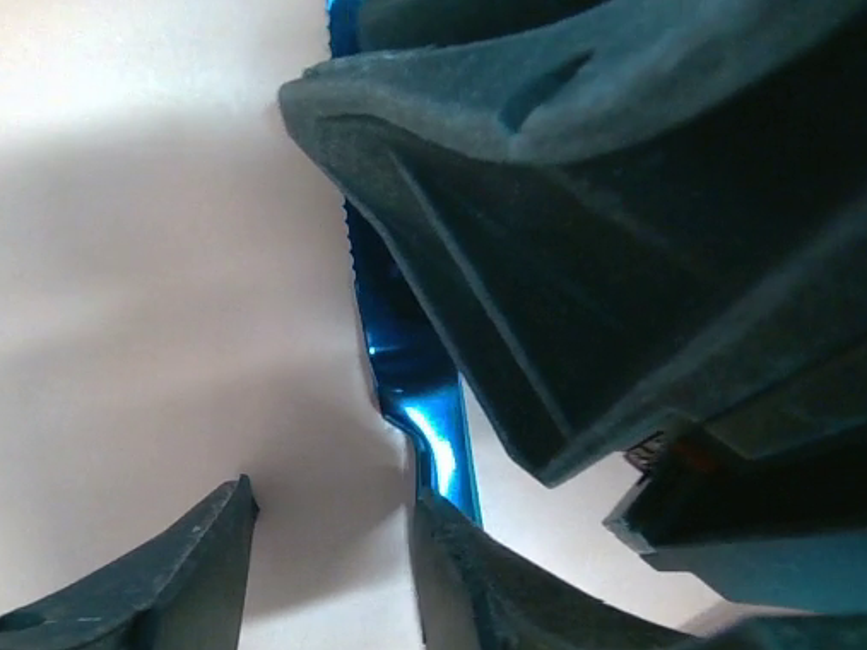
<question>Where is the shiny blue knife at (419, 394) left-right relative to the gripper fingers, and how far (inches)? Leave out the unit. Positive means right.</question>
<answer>0.8</answer>
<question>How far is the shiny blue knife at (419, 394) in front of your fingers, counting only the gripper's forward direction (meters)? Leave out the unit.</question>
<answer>0.014</answer>
